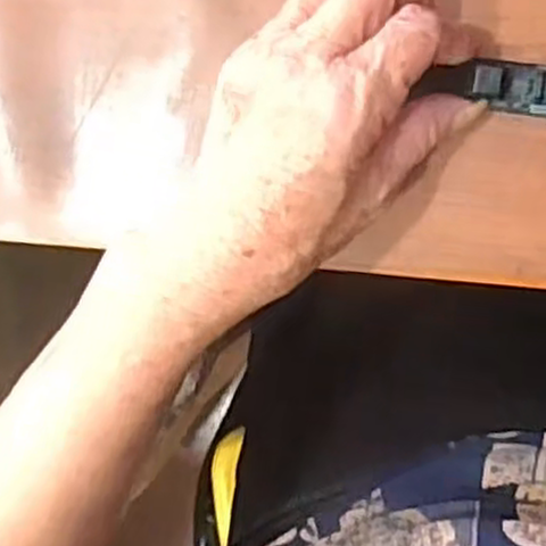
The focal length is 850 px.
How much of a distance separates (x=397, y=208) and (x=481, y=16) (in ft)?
0.270

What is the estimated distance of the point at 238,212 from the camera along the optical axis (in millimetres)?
291

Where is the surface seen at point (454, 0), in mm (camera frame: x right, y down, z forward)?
(71, -107, 320)

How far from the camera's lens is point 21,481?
1.007 ft

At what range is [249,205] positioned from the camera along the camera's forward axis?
0.290 metres

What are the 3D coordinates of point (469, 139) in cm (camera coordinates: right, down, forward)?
(7.7, -5.3, 32.7)

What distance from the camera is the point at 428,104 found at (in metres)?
0.310

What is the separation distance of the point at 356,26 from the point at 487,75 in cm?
5.7

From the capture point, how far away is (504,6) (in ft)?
1.042

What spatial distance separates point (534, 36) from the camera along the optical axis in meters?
0.318

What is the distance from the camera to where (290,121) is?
27.7 cm

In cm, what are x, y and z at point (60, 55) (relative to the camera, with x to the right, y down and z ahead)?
(-9.0, -9.4, 36.3)

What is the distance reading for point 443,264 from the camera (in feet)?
1.098

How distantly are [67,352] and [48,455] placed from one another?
1.38 inches

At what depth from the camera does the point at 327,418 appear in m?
0.446
